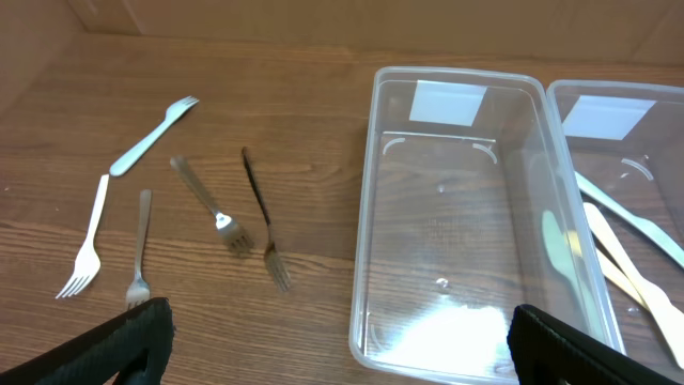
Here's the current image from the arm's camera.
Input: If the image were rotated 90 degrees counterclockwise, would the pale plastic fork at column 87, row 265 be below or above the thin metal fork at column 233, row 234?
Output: below
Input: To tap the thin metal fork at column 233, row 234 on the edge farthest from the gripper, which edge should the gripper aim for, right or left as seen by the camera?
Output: left
